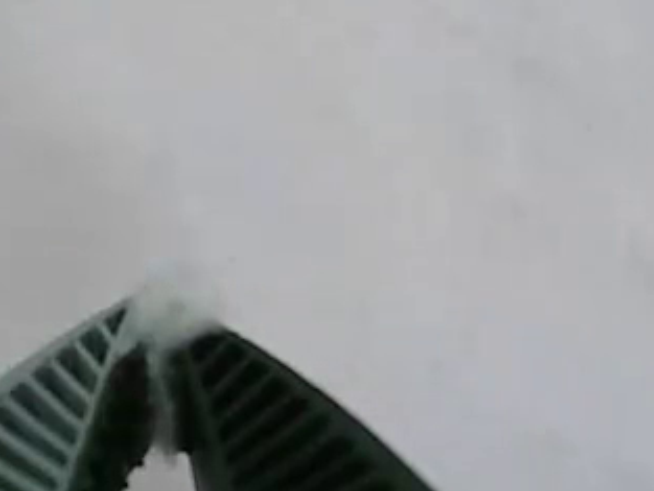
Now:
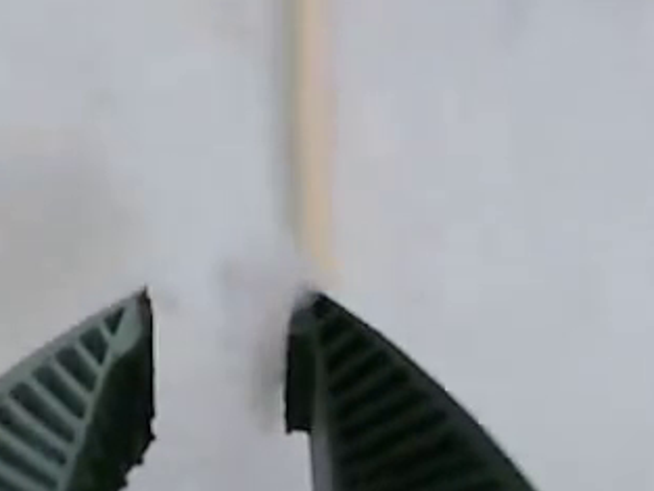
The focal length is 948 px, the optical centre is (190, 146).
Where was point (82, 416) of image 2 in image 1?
on the gripper
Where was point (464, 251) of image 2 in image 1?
out of view
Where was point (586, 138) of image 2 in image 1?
out of view
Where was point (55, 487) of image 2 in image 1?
on the gripper
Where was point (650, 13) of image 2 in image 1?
out of view
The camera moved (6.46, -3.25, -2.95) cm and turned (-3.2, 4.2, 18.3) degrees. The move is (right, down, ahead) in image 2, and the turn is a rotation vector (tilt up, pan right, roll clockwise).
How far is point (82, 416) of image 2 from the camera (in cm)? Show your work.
In image 1: it moves with the camera, so can't triangulate
Depth ≈ 10.8 cm
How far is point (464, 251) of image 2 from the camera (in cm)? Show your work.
In image 1: out of view, so can't triangulate
Depth ≈ 16.7 cm
